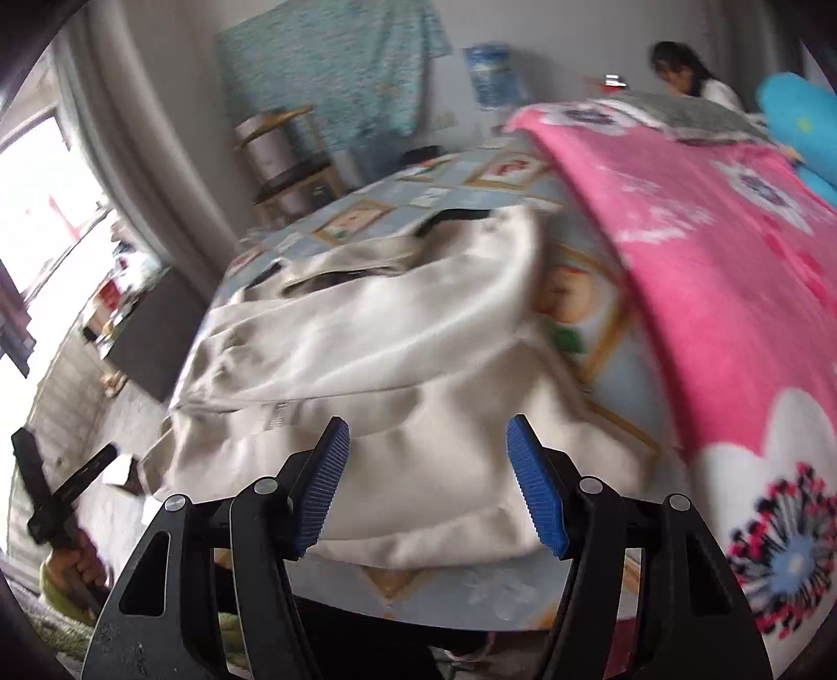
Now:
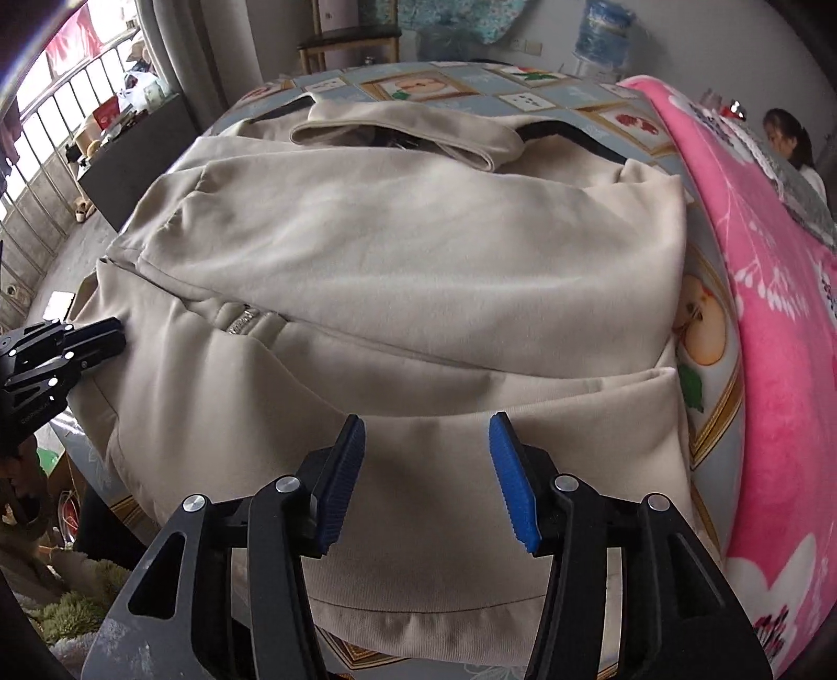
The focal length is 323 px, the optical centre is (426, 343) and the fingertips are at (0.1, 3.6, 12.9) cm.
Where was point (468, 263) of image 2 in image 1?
[394, 335]
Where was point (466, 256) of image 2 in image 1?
[393, 331]
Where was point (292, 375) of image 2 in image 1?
[315, 431]
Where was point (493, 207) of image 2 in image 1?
[403, 297]
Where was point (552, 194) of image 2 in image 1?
[439, 271]
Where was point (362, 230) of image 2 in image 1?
[337, 340]
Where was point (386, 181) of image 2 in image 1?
[343, 306]
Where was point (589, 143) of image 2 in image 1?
[467, 214]
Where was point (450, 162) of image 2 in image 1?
[377, 278]
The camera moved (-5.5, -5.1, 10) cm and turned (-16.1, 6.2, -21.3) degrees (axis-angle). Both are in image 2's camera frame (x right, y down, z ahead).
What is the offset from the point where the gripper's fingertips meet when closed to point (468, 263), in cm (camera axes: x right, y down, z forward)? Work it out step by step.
Same point in image 1: (394, 335)
Lens distortion: small
Corrected for the turn = (394, 335) rotated by (16.1, -6.2, 21.3) degrees = (379, 223)
Parallax in x = 379 − 468 = -89 px
Pixels from centre = 379 − 426 = -47 px
Depth = (focal length × move right − pixels from centre × move ahead) / parallax = (323 × (-5.5) − (-47) × 10) / (-89) = (-1776.5 − (-470)) / (-89) = -1306.5 / (-89) = 14.7 cm
Right of the camera = (x − centre x) × depth / focal length = (468 − 426) × 14.7 / 323 = 1.9 cm
Down from the camera = (y − centre y) × depth / focal length = (263 − 343) × 14.7 / 323 = -3.6 cm
From the fingertips = (right, down, depth) − fingertips = (1.9, -3.6, 14.7) − (0.1, 3.6, 12.9) = (1.8, -7.2, 1.8) cm
Would closing now pinch that exact spot? no
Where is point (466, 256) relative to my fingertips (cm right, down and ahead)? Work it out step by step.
Same point in image 1: (393, 331)
Lens distortion: small
Corrected for the turn = (393, 331) rotated by (16.1, -6.2, 21.3) degrees = (380, 219)
Parallax in x = 380 − 466 = -86 px
Pixels from centre = 380 − 426 = -46 px
Depth = (focal length × move right − pixels from centre × move ahead) / parallax = (323 × (-5.5) − (-46) × 10) / (-86) = (-1776.5 − (-460)) / (-86) = -1316.5 / (-86) = 15.3 cm
Right of the camera ≈ 2.0 cm
Down from the camera ≈ -4.3 cm
From the fingertips = (right, down, depth) − fingertips = (2.0, -4.3, 15.3) − (0.1, 3.6, 12.9) = (1.9, -7.9, 2.4) cm
Would closing now pinch that exact spot? no
